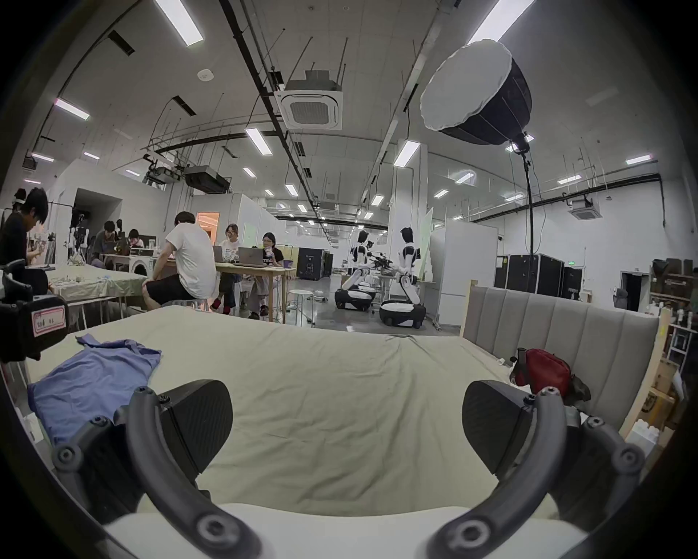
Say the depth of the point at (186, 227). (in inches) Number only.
55.1
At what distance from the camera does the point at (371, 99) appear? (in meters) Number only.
3.851
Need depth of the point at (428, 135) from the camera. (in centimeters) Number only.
498.2
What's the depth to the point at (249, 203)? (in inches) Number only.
276.9
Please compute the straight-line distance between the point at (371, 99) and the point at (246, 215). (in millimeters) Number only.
5715
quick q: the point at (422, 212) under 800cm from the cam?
yes
